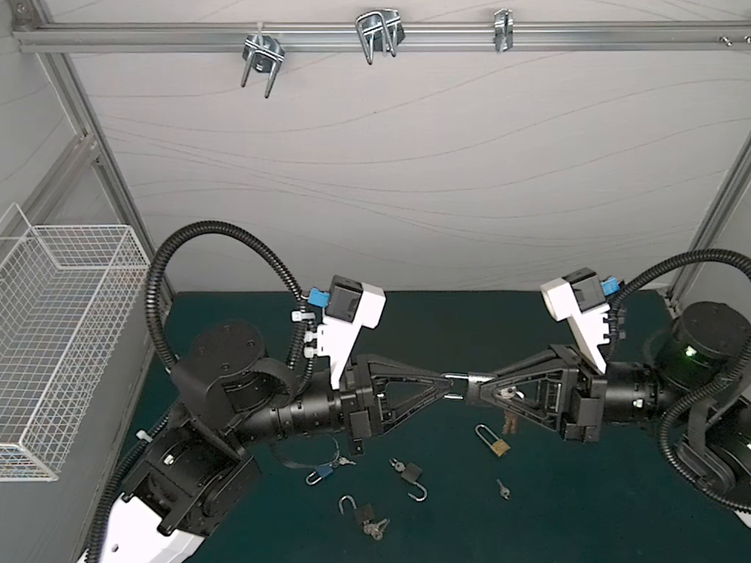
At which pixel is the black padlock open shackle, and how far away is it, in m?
(412, 471), 0.950 m
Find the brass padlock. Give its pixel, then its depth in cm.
(499, 447), 97.8 cm
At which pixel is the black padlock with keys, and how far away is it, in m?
(376, 527), 0.885 m
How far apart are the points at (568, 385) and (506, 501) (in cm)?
50.1
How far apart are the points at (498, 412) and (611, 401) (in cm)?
10.2
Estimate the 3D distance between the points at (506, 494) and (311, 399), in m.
0.564
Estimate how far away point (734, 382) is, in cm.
41.7
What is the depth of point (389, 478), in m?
0.947
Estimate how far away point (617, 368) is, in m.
0.497
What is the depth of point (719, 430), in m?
0.465
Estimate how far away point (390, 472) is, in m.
0.952
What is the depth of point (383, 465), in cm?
95.6
